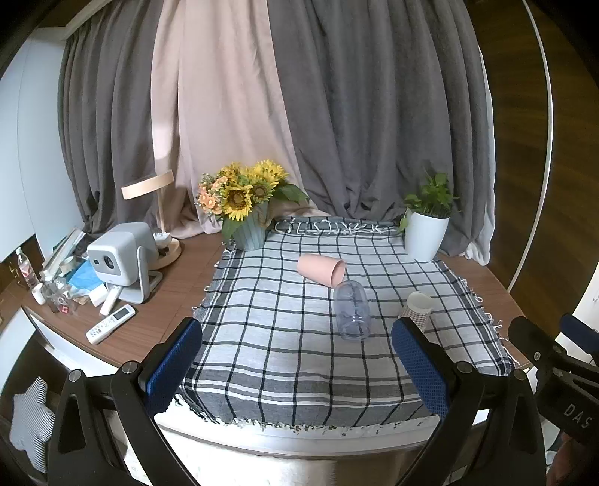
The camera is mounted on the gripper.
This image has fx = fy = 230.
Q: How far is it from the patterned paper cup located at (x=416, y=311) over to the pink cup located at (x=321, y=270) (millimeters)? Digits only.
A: 246
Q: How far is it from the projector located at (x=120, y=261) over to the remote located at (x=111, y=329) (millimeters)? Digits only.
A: 172
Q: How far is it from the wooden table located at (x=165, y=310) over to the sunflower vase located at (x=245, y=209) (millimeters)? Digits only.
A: 333
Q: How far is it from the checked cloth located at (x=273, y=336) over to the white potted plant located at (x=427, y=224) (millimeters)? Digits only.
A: 508
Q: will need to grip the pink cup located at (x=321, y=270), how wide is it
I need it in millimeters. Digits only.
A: 67
